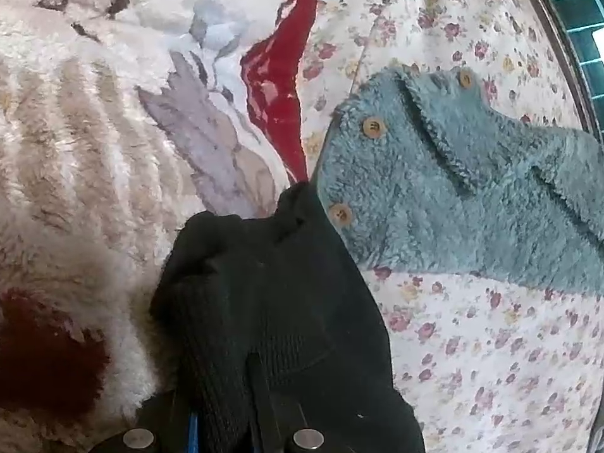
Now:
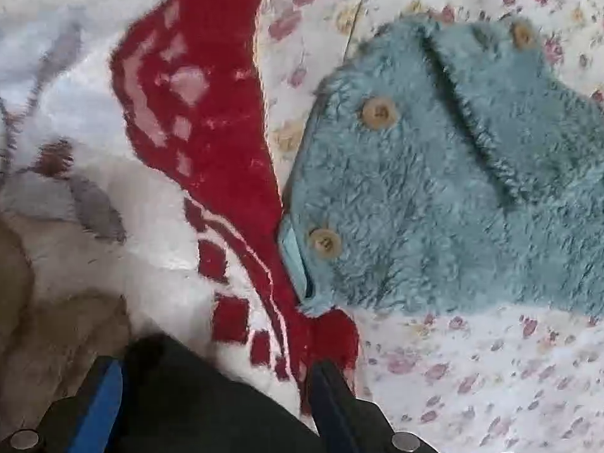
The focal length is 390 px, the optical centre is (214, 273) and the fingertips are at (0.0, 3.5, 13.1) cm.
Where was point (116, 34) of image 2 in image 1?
[248, 47]
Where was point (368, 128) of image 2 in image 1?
[366, 137]
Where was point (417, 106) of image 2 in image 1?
[396, 124]
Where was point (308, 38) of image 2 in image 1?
[328, 80]
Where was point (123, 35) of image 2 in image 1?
[249, 49]
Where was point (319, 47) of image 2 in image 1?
[334, 86]
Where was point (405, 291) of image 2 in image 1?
[399, 246]
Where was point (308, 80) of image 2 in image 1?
[327, 106]
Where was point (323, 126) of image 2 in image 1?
[337, 135]
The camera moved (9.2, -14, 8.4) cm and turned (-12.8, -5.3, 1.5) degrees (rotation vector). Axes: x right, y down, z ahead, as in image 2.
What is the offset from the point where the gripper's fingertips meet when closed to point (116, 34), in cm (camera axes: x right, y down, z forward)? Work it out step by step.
Same point in image 1: (248, 47)
Lens distortion: too large to triangulate
Depth ≈ 15.0 cm
Right of the camera ≈ -4.5 cm
Down from the camera ≈ -10.9 cm
Offset = (right, down, depth) − fingertips = (-4.5, -10.9, 15.0) − (0.0, 3.5, 13.1) = (-4.5, -14.4, 1.9) cm
Between the fingers? no
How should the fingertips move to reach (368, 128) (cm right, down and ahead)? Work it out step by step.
Same point in image 1: (366, 137)
Lens distortion: too large to triangulate
Depth ≈ 26.5 cm
Right of the camera ≈ 11.7 cm
Down from the camera ≈ -11.0 cm
Offset = (right, down, depth) − fingertips = (11.7, -11.0, 26.5) − (0.0, 3.5, 13.1) = (11.7, -14.5, 13.4) cm
Between the fingers? no
